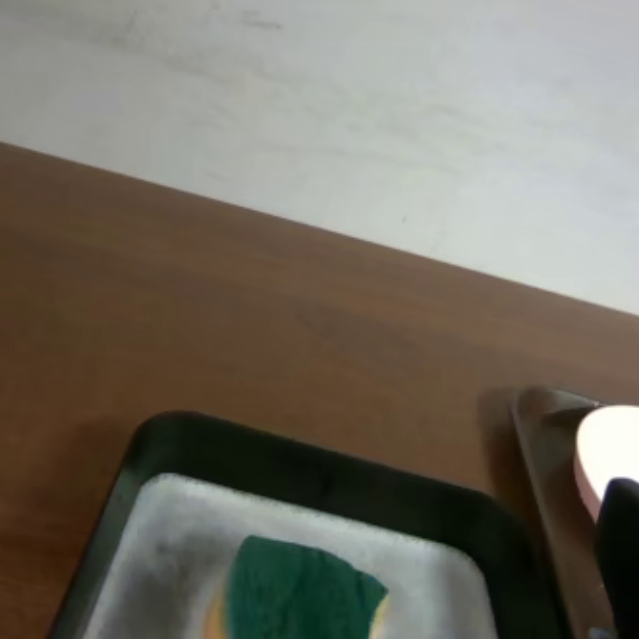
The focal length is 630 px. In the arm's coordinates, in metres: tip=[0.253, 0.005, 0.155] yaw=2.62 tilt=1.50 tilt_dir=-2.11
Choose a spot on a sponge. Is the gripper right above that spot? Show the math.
Sponge: pixel (298, 597)
Going straight down, the gripper lands: below the picture
Error right in the picture ≈ 0.042 m
Error up in the picture ≈ 0.084 m
Picture right, in the arm's axes = (cos(yaw), sin(yaw)) = (cos(2.62), sin(2.62)) = (-0.867, 0.498)
Picture up, in the arm's axes = (-sin(yaw), cos(yaw)) = (-0.498, -0.867)
Move = error right · picture right + error up · picture up = 0.042 · (-0.867, 0.498) + 0.084 · (-0.498, -0.867) = (-0.078, -0.052) m
Goal = tip + move = (0.253, 0.005) + (-0.078, -0.052) = (0.175, -0.047) m
Distance to move = √((-0.078)² + (-0.052)²) = 0.094 m
Lined up (within 0.02 m)? 0.094 ≥ 0.02, so no
